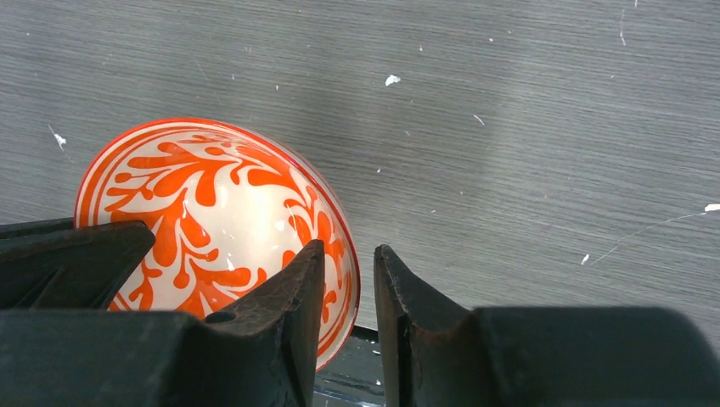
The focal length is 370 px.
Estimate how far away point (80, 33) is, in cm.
28.0
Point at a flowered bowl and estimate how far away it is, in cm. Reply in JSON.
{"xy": [233, 201], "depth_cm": 17.2}
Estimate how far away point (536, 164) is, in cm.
24.8
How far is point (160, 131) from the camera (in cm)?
13.6
